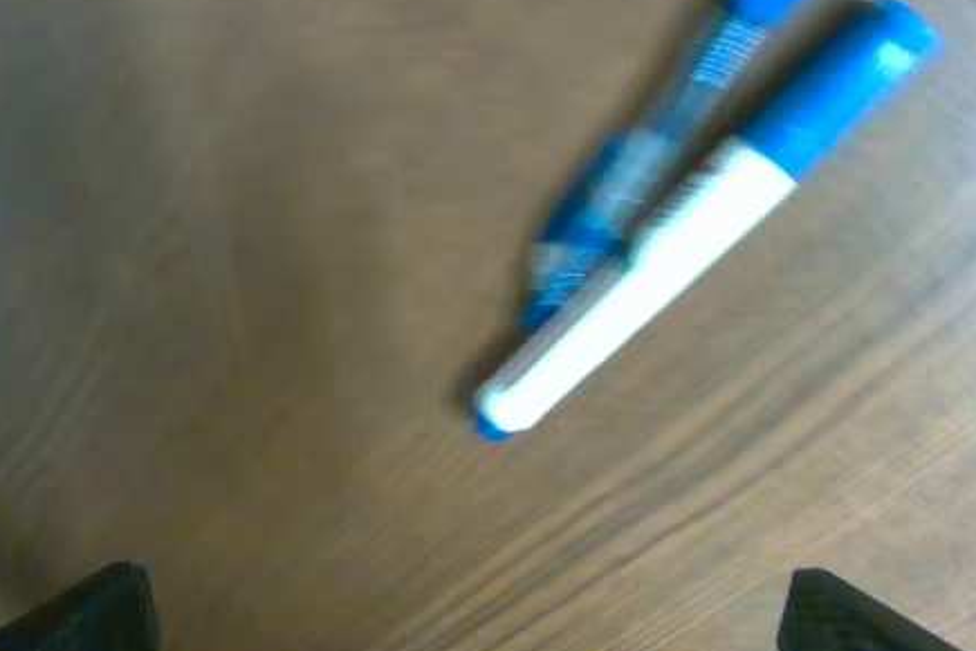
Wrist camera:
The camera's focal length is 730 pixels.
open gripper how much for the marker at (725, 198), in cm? 2 cm.
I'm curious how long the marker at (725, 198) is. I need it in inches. 5 in.
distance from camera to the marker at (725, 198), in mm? 163 mm.
